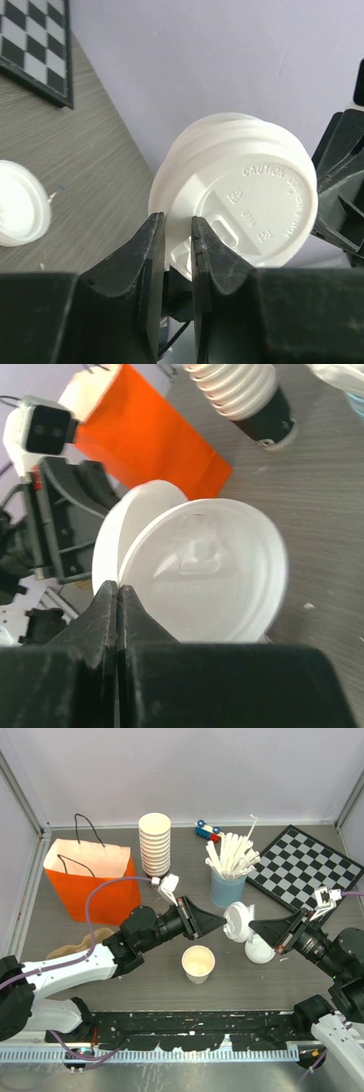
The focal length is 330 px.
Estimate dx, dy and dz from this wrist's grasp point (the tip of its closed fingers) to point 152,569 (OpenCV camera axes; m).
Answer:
(0.015, -0.009, 0.010)

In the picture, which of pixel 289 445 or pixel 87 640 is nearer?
pixel 87 640

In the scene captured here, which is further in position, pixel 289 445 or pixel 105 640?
pixel 289 445

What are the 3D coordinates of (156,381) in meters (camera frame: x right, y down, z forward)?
(-0.076, -0.480, 0.962)

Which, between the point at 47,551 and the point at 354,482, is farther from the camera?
the point at 354,482

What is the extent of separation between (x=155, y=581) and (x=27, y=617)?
457 mm

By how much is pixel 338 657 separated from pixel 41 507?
1.080ft

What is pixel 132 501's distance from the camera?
0.168 metres

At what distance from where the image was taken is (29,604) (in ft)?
2.786

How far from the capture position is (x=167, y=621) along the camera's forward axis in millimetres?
160

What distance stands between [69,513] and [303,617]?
299 mm

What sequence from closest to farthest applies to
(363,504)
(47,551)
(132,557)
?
(132,557) → (47,551) → (363,504)

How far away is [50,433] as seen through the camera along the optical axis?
268 millimetres

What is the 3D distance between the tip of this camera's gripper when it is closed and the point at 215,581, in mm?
53

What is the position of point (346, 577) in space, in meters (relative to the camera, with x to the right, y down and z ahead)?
(0.179, 0.035, 0.397)

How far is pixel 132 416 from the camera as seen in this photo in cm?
45.1

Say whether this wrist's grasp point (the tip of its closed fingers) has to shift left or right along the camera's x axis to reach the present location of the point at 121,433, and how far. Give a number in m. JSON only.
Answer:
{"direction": "left", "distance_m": 0.055}

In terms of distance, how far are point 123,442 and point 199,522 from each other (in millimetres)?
333

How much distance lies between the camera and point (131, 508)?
0.164 m

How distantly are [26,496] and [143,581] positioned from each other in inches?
5.93

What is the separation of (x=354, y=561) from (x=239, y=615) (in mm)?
273

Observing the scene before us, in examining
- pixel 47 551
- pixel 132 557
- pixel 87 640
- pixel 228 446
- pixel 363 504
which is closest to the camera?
pixel 87 640

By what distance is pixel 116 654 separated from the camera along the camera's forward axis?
2.96 inches

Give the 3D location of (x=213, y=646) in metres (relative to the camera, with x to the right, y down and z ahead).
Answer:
(0.003, 0.011, 0.036)

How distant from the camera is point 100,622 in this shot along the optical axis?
92 millimetres

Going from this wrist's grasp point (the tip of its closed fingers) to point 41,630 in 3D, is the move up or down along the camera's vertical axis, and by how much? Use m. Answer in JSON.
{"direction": "down", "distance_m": 0.125}

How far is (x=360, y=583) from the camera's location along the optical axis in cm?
38.6
